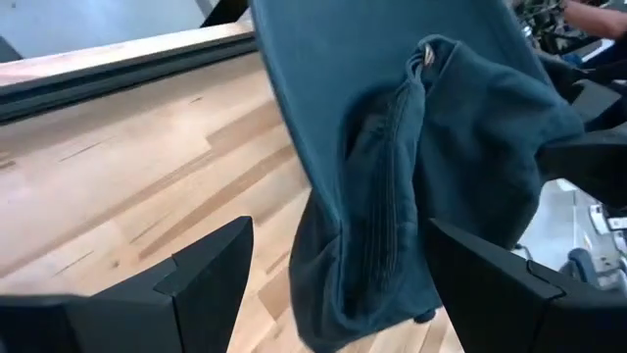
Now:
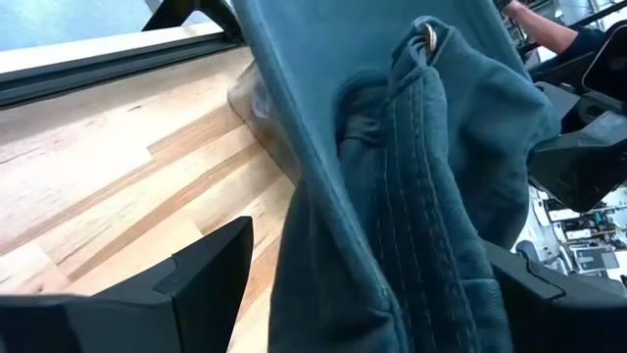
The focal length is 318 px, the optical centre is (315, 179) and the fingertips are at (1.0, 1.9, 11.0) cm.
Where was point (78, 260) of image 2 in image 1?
[148, 240]
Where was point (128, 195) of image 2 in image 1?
[190, 182]
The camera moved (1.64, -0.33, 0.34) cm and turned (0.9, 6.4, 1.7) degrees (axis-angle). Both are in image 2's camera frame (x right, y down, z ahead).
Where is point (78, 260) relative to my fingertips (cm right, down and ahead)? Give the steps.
Match in image 1: (148, 240)
Lens distortion: small
Corrected for the turn = (148, 240) rotated by (-0.9, -6.4, -1.7) degrees = (101, 255)
Shift in x = 101 − 78 = 23 px
Pixels from centre = 101 − 315 = -214 px
Depth = (focal length × move right − pixels from centre × move ahead) ÷ shift = (318 × 1.64 − (-214) × 0.34) ÷ 23 = (521.52 − (-72.76)) ÷ 23 = 594.28 ÷ 23 = 25.8 cm
Right of the camera ≈ -19.5 cm
Down from the camera ≈ 6.7 cm
Offset = (right, down, depth) − fingertips = (-19.5, 6.7, 25.8) − (1.0, 1.9, 11.0) = (-20.5, 4.8, 14.8) cm
Would the fingertips close on that exact spot? no
